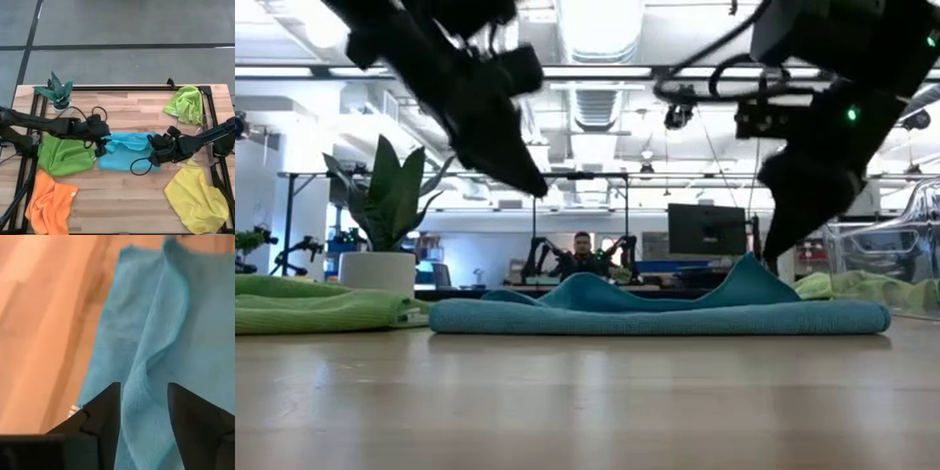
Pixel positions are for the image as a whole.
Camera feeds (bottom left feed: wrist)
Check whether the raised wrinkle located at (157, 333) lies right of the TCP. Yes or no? Yes
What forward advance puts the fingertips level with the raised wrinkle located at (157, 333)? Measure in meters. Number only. 0.145
